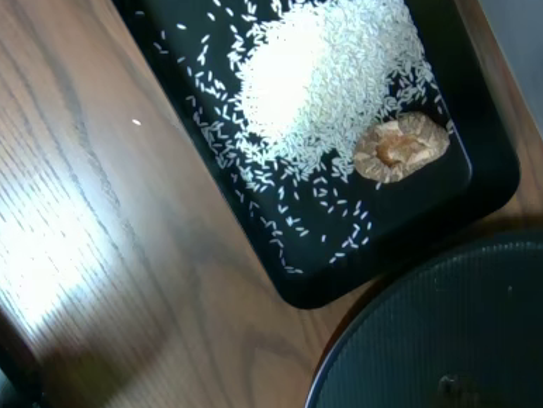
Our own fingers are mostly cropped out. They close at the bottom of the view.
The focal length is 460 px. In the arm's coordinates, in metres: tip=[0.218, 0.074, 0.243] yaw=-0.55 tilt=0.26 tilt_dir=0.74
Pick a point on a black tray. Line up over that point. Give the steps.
Black tray: pixel (419, 207)
Spot straight below the gripper: (188, 217)
Error right in the image ≈ 0.177 m
Error up in the image ≈ 0.009 m
Image right, in the arm's axes = (cos(yaw), sin(yaw)) = (cos(-0.55), sin(-0.55)) = (0.853, -0.523)
Image up, in the arm's axes = (-sin(yaw), cos(yaw)) = (0.523, 0.853)
Move = error right × image right + error up × image up = 0.177 × (0.853, -0.523) + 0.009 × (0.523, 0.853) = (0.156, -0.085) m
Goal = tip + move = (0.218, 0.074) + (0.156, -0.085) = (0.374, -0.011) m
Length of the move = √(0.156² + (-0.085)²) = 0.178 m
Lined up before moving (within 0.02 m)? 0.178 ≥ 0.02, so no
